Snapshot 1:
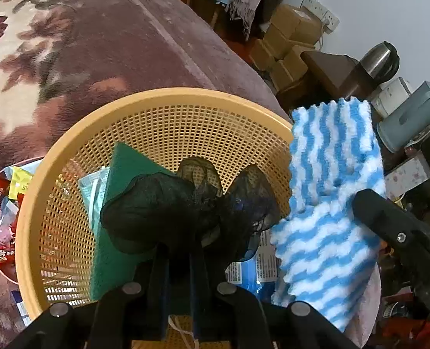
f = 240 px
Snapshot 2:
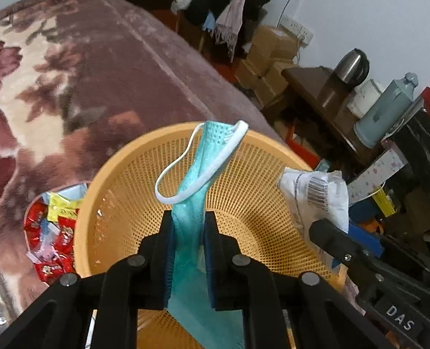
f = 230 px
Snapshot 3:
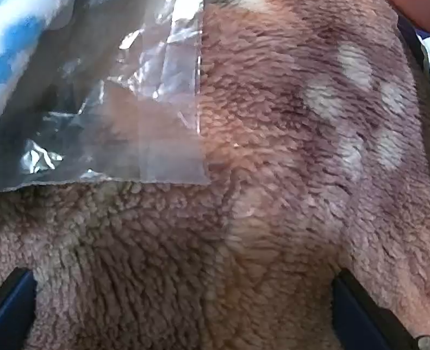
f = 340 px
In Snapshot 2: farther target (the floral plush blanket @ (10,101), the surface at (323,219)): the floral plush blanket @ (10,101)
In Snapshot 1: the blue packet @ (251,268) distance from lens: 22.0 centimeters
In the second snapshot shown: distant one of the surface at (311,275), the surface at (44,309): the surface at (311,275)
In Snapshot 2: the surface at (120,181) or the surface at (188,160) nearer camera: the surface at (120,181)
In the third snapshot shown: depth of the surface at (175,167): 21.3 centimeters
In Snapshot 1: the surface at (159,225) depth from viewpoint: 10.7 centimeters
